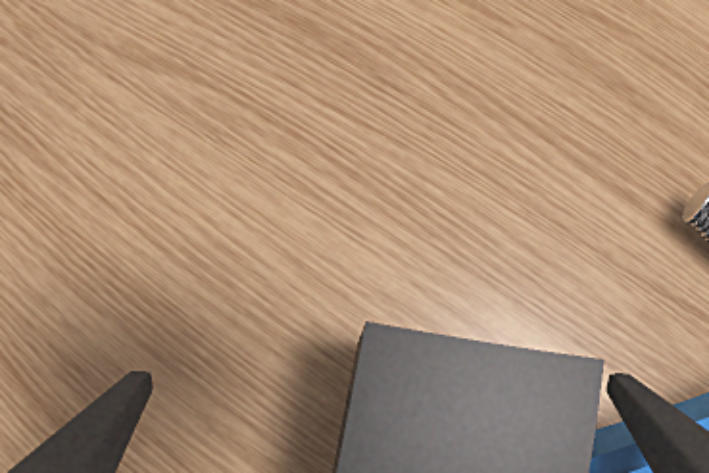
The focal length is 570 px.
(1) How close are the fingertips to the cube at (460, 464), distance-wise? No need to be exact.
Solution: 3cm
